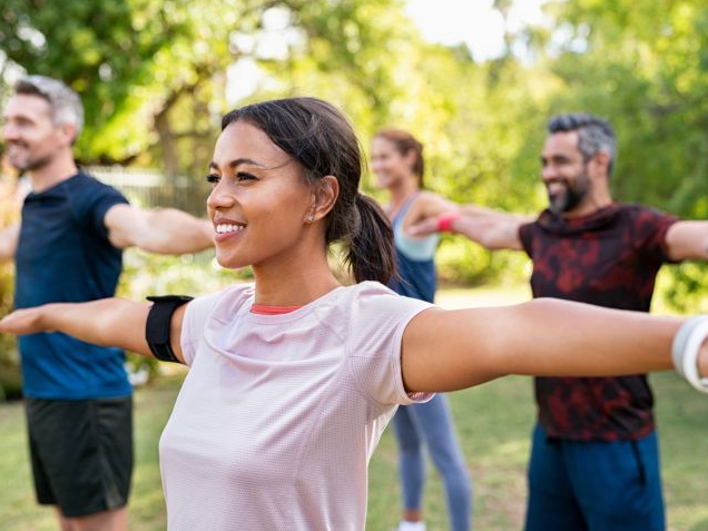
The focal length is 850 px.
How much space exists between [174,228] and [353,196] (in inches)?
58.5

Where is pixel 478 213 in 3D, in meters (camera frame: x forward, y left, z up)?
(4.37, -0.64, 0.27)

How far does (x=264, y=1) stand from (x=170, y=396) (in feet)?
35.0

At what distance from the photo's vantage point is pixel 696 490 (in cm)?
552

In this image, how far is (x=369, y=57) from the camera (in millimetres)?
16919

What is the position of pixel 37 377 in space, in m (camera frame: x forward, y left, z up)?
(3.51, 1.31, -0.47)

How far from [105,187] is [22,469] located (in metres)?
3.66

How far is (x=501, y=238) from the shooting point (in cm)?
400

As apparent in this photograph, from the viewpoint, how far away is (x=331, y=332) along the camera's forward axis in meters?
1.72

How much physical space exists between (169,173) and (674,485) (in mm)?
13161

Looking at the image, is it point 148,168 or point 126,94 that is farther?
point 148,168

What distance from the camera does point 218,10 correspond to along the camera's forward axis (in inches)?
545

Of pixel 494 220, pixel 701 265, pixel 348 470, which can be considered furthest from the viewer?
pixel 701 265

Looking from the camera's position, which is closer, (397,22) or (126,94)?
(126,94)

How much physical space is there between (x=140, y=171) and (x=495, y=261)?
9.31 meters

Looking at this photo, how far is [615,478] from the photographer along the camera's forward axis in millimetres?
3126

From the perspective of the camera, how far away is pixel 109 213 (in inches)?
134

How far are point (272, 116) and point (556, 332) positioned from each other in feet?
2.59

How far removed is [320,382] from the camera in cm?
167

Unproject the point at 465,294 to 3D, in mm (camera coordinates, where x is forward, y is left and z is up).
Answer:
(18857, -2494, -645)

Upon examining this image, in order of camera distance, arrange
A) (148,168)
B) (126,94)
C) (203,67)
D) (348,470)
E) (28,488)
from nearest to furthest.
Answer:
(348,470), (28,488), (126,94), (203,67), (148,168)

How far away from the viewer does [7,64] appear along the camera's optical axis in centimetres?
1361

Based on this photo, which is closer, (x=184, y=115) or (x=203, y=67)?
(x=203, y=67)
